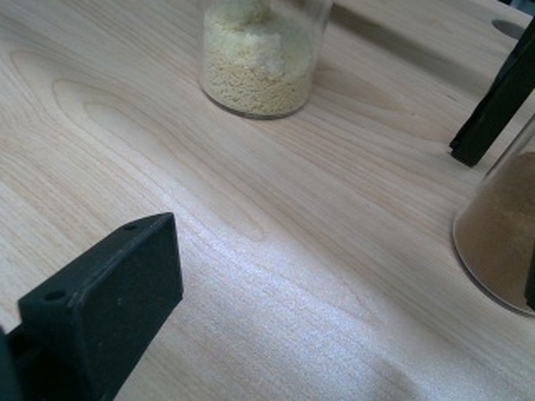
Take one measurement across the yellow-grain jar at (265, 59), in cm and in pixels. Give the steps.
Physical span ≈ 5.4 cm
Edge pixels: (201, 59), (316, 59)
Span in the image = 316 - 201 = 115 px
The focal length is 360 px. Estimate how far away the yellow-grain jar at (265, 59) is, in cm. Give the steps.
Depth = focal length × physical span / span in the image = 360 × 5.4 / 115 = 16.9 cm
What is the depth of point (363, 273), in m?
0.135
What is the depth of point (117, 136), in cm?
15.1
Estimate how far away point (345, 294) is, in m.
0.128
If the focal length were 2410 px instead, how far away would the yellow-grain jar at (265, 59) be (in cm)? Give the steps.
Depth = focal length × physical span / span in the image = 2410 × 5.4 / 115 = 113.2 cm
